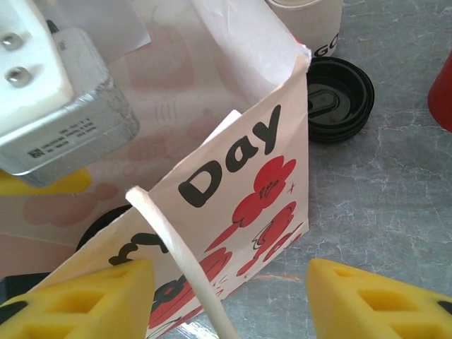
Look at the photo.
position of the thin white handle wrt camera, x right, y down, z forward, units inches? [-0.9, 0.3, 2.8]
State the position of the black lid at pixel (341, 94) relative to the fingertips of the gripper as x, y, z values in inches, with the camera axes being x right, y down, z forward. [4.8, -4.5, 8.1]
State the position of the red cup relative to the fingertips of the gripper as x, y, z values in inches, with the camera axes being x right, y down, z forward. [8.3, -4.2, 7.1]
